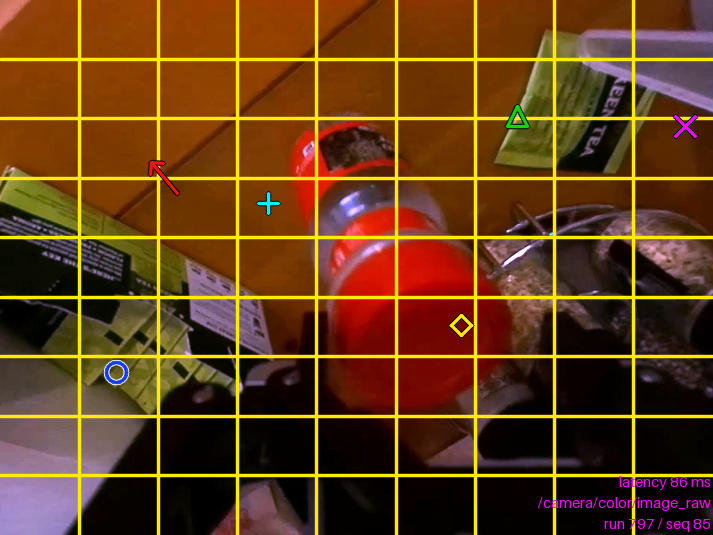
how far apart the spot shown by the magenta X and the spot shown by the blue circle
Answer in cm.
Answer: About 33.0 cm
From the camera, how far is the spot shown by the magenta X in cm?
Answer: About 30.8 cm
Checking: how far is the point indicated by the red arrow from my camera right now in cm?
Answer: About 25.1 cm
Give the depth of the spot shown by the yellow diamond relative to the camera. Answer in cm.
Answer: About 15.5 cm
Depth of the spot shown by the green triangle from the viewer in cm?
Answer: About 27.7 cm
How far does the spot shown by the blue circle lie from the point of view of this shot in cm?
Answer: About 26.8 cm
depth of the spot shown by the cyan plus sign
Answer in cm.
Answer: About 27.8 cm
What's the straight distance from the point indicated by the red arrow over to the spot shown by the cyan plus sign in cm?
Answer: About 5.9 cm
